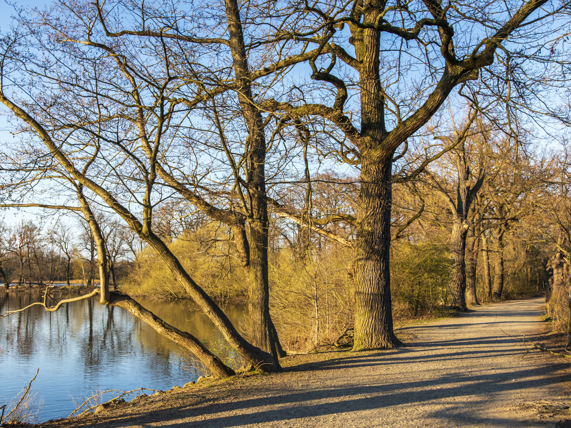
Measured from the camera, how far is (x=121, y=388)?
1195 centimetres

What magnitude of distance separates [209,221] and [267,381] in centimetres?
347

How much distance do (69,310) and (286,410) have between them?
100ft

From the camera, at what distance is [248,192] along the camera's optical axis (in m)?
8.70

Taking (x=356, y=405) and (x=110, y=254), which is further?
(x=110, y=254)

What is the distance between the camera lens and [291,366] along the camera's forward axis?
29.7 feet

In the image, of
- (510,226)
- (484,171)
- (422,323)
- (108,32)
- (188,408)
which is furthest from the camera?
(510,226)

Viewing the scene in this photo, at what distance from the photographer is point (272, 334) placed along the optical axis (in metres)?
9.57

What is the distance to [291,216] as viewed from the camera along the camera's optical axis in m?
9.14

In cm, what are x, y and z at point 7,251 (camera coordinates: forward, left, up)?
(745, 422, -57)

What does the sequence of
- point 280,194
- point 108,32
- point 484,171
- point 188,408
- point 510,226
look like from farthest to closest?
point 510,226 → point 484,171 → point 280,194 → point 108,32 → point 188,408

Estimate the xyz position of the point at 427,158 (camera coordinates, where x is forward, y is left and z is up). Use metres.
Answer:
(10.57, -2.83, 1.11)

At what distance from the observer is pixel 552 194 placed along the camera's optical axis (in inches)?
631

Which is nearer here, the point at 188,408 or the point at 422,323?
the point at 188,408

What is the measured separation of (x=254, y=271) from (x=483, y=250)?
2263cm

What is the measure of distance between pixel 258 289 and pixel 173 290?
70.7 feet

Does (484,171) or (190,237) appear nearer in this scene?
(190,237)

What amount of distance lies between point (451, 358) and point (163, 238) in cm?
556

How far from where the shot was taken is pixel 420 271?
17.7m

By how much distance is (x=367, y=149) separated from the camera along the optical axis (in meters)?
9.84

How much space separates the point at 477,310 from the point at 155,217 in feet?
56.0

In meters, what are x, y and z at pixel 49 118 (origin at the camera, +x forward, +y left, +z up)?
(7.12, 3.39, 1.37)

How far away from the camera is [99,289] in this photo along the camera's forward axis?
7.26 m
